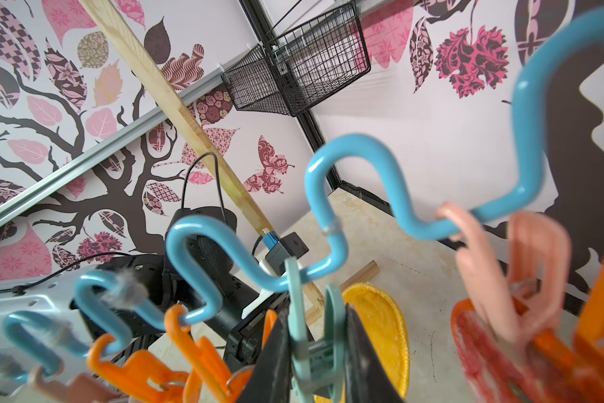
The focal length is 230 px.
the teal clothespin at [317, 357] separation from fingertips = 1.2 cm
